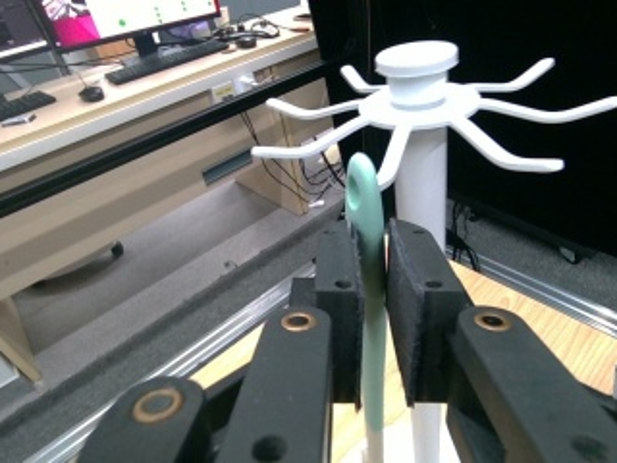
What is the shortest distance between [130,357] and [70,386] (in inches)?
7.61

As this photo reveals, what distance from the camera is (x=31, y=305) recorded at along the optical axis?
1.759 metres

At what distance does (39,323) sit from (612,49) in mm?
2041

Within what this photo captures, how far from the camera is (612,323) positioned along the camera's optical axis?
1178 millimetres

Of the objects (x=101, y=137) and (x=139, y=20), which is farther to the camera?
(x=139, y=20)

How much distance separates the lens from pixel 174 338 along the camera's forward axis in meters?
1.475

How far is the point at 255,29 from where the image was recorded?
5.481 feet

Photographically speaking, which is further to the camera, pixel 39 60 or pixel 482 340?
pixel 39 60

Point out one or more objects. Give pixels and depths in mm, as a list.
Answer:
- slim pale green utensil handle [373,282]: 116 mm

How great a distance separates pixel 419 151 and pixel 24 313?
78.90 inches

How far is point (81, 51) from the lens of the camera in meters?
1.603

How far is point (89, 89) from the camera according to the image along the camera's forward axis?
130.1 cm

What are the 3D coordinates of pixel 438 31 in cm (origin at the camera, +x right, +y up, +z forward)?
(39.3, 60.1, 123.8)

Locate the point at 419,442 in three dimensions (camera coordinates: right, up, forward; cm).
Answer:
(7.4, -14.0, 27.4)

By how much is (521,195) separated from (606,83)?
17.98 inches

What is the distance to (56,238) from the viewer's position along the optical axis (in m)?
1.313

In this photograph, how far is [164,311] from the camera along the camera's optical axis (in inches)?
62.46

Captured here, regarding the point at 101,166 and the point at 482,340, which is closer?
the point at 482,340
